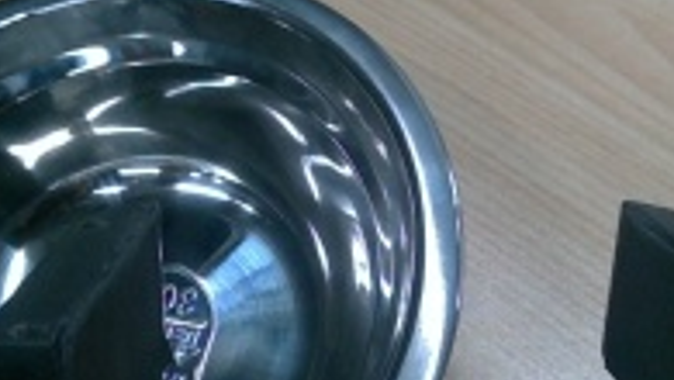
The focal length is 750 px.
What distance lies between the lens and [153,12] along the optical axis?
16.3cm

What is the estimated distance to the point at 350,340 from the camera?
5.93 inches

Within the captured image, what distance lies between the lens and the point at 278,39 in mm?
153

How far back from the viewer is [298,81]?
153 mm

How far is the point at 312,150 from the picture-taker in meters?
0.155

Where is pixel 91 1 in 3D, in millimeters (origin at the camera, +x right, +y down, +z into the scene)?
(-54, -41, 163)

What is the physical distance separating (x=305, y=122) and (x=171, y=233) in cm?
4.5

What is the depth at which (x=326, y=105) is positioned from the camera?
148 mm

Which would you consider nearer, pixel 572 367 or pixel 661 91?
pixel 572 367

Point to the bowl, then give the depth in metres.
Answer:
(254, 302), 0.166 metres

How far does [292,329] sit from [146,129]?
0.187 feet

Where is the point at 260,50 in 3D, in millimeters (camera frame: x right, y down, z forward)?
(-16, -29, 157)

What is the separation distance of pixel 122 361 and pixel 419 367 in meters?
0.046

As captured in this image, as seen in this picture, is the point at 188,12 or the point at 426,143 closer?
the point at 426,143

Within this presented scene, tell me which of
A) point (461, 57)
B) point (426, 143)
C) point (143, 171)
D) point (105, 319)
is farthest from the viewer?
point (461, 57)

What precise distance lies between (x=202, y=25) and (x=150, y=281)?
8.2 centimetres

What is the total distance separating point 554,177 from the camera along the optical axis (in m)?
0.175

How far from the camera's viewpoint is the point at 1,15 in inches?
6.41
